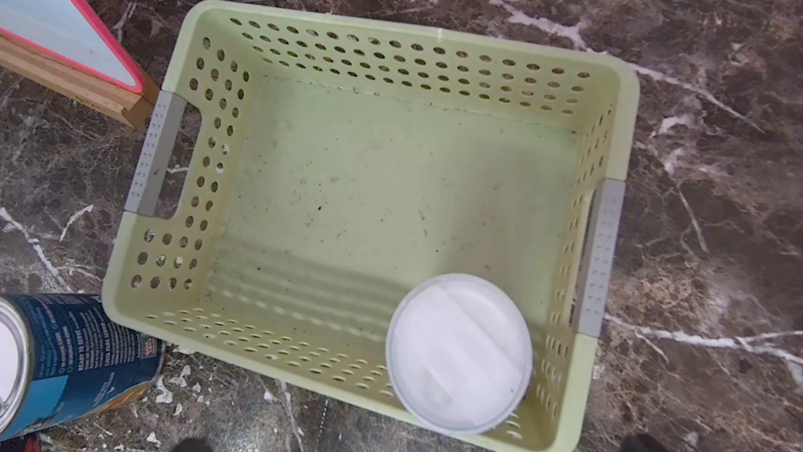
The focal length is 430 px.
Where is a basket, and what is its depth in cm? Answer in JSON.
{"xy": [403, 153], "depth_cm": 33.9}
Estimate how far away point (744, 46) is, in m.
0.309
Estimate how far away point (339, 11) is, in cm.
37.1
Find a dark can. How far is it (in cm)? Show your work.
Location: (23, 363)
Edge pixels: (11, 295), (49, 426)
Size in pixels = √((49 − 11)² + (426 − 295)²) = 136 px
Physical size ≈ 8.0 cm
Depth = focal length × physical size ÷ size in pixels = 430 × 8.0 ÷ 136 = 25.3 cm
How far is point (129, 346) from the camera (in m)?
0.315
